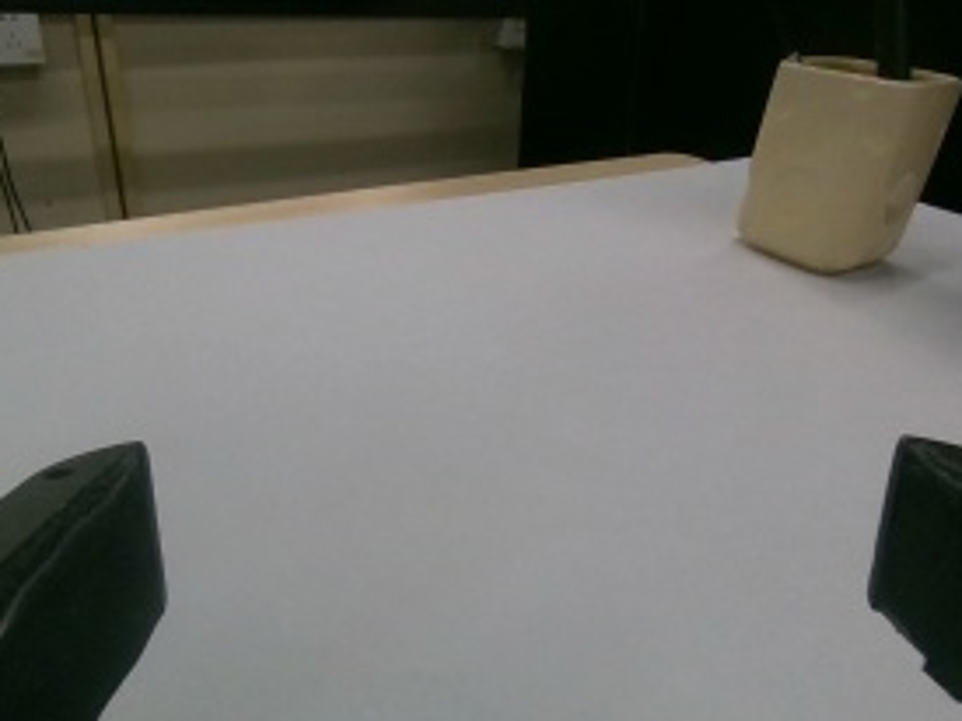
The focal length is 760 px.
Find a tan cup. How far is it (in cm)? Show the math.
Location: (855, 124)
Endpoints: (761, 133), (920, 186)
Span in pixels = √((920 − 761)² + (186 − 133)²) = 168 px
Real span ≈ 9.6 cm
Depth = focal length × real span / span in pixels = 760 × 9.6 / 168 = 43.4 cm
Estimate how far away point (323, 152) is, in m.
1.681
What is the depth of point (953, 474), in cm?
8.1
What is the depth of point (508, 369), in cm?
33.4
